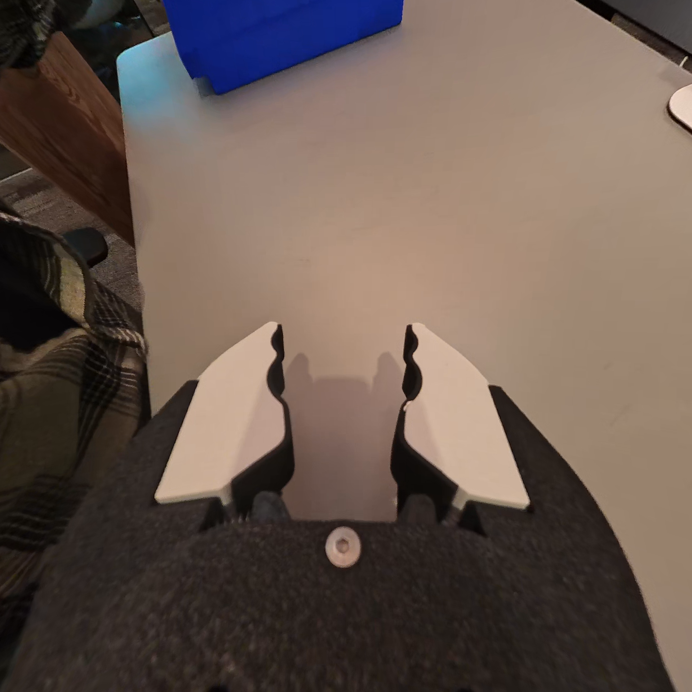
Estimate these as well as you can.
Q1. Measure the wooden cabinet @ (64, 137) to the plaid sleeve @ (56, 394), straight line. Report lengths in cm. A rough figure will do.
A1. 61 cm

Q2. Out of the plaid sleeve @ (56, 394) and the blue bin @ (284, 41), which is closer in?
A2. The plaid sleeve

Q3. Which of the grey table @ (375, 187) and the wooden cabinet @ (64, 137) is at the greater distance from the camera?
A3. The wooden cabinet

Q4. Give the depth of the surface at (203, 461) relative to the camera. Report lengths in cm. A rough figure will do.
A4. 7 cm

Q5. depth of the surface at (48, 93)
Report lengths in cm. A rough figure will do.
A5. 50 cm

